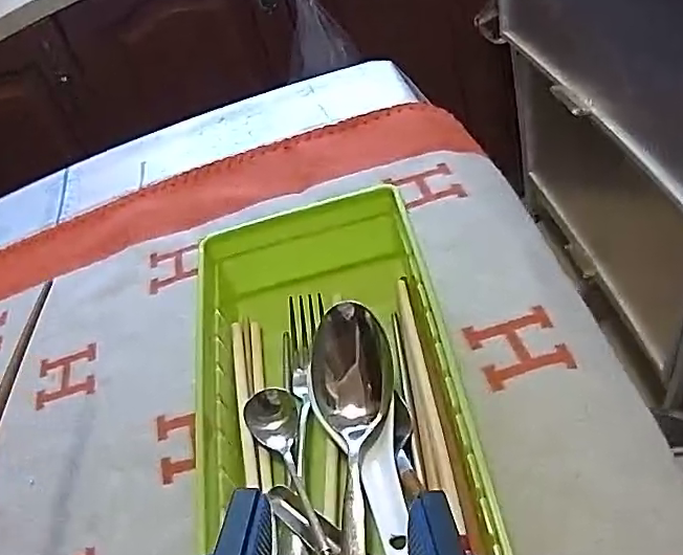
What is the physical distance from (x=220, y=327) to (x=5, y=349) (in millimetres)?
200

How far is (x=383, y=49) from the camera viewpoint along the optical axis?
1.104 metres

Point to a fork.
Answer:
(306, 329)

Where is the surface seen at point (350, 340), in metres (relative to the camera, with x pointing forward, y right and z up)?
(0.298, 0.004, -0.029)

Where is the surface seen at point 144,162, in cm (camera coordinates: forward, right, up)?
(56.9, -18.1, 10.9)

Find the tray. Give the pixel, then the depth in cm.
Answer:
(299,254), 38.2 cm

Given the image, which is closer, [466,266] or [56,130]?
[466,266]

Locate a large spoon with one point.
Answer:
(354, 370)

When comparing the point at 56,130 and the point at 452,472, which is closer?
the point at 452,472

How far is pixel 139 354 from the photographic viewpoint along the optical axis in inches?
15.08

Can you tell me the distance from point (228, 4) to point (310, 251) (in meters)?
0.775

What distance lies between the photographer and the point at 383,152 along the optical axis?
1.546 feet

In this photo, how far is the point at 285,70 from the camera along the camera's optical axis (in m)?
1.092

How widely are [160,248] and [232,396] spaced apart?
0.569ft

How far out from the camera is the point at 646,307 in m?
0.906

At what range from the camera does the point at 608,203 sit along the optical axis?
37.72 inches

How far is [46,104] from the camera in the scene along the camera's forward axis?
101.8 centimetres

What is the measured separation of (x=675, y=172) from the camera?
2.225 feet

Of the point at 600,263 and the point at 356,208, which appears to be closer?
the point at 356,208

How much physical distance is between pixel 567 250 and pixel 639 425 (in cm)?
99.8
